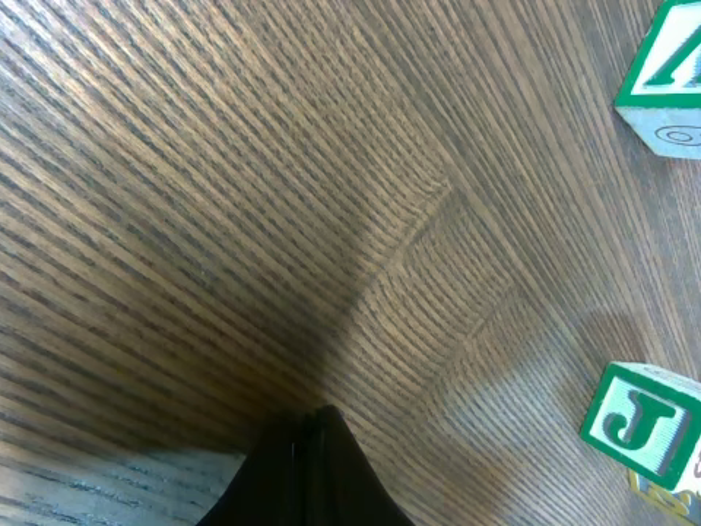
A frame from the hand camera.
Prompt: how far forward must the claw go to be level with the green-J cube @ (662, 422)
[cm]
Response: 3.7 centimeters

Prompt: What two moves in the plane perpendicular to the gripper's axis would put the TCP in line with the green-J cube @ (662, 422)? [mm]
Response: 109 millimeters right, 34 millimeters down

